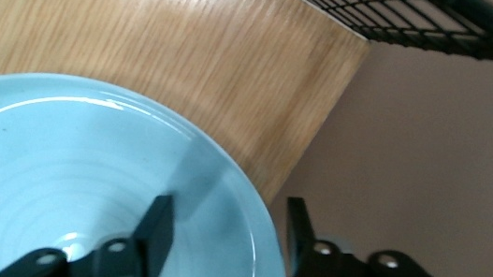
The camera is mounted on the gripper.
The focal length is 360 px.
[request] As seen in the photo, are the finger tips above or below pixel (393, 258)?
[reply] In the photo, the finger tips are above pixel (393, 258).
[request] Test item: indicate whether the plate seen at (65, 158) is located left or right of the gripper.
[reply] Compared with the jaws, the plate seen at (65, 158) is off to the left.
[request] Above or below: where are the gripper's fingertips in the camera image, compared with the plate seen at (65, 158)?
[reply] The gripper's fingertips appear below the plate seen at (65, 158) in the camera image.
